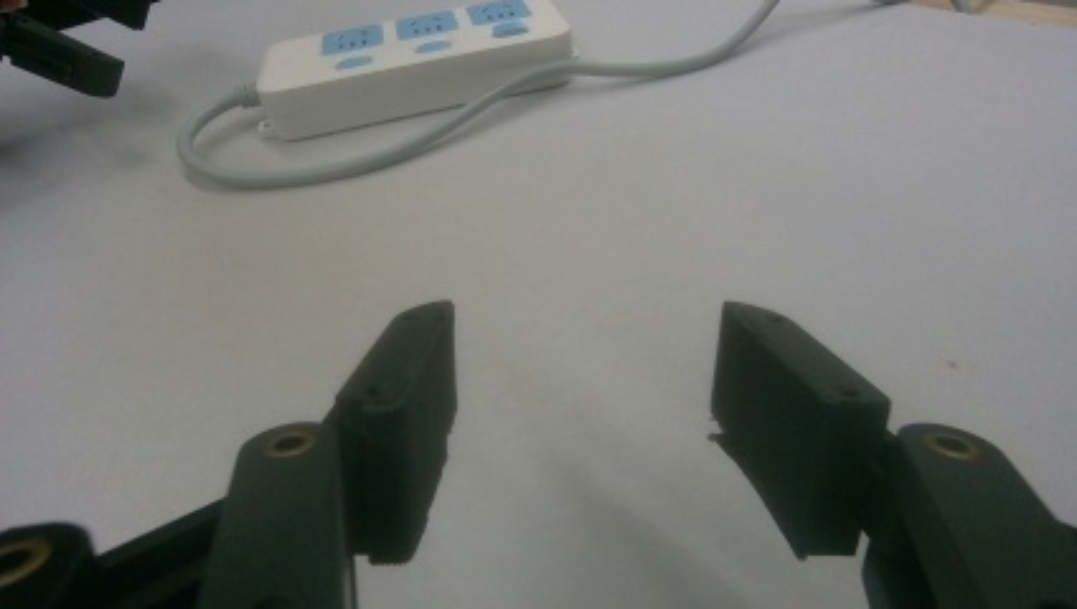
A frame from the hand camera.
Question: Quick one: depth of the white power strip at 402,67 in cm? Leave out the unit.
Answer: 27.9

